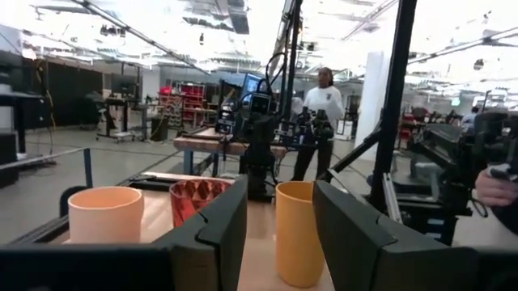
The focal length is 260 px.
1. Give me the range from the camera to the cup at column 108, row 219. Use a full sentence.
The camera sees the cup at column 108, row 219 at a depth of 0.324 m.
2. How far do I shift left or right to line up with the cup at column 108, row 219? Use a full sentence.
The horizontal offset in the image from the tool tip to the cup at column 108, row 219 is 0.200 m to the left.
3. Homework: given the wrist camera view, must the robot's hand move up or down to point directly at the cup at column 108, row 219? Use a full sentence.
In the wrist camera frame, the gripper points at the cup at column 108, row 219 by going down.
